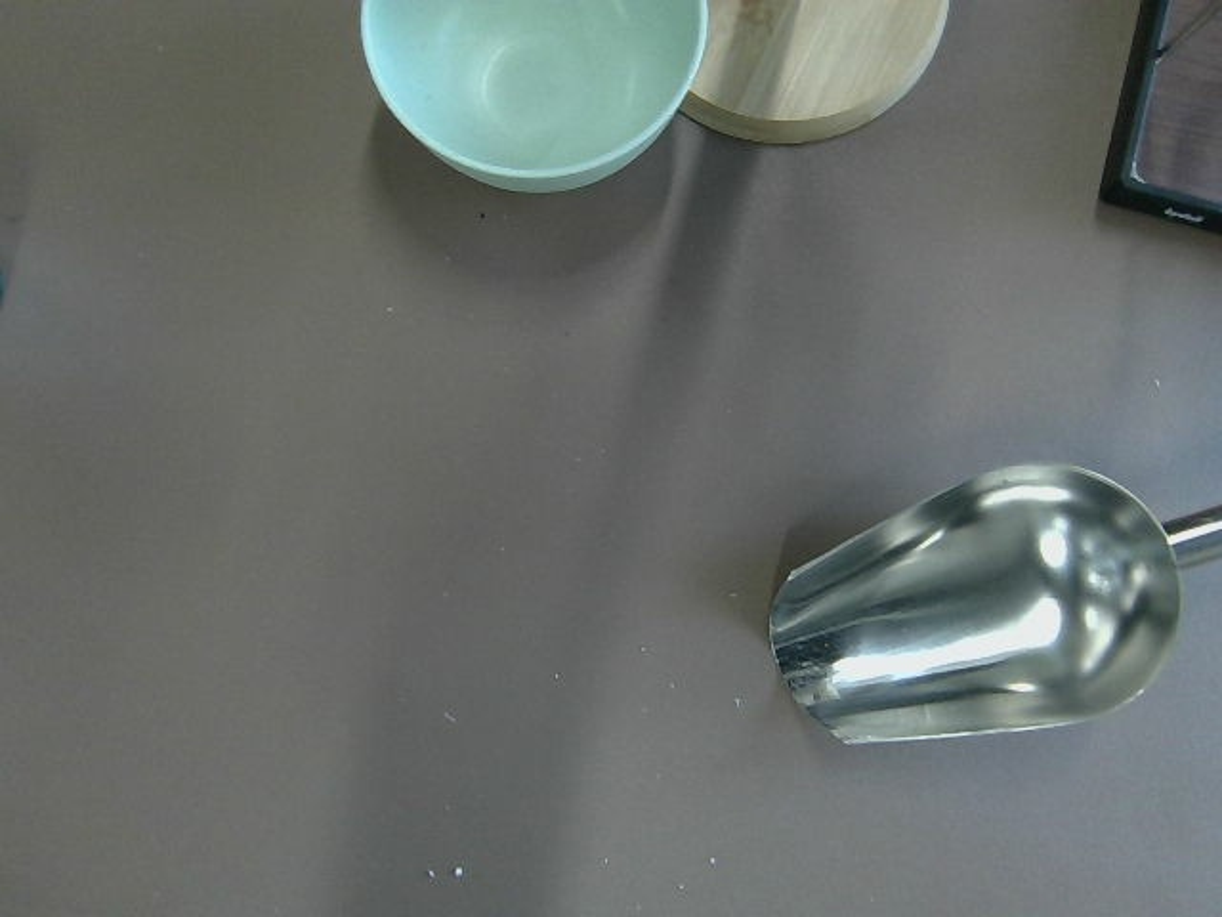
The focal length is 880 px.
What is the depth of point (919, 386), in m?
0.379
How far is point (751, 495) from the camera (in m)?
0.374
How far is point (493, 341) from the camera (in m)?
0.384
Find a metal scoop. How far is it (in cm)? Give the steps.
Location: (1012, 602)
Endpoints: (770, 619), (1179, 583)
Apparent span = √((1179 - 770)² + (619 - 583)²) = 411 px
True span ≈ 15.1 cm
Distance from the camera = focal length × true span / apparent span = 880 × 15.1 / 411 = 32.3 cm
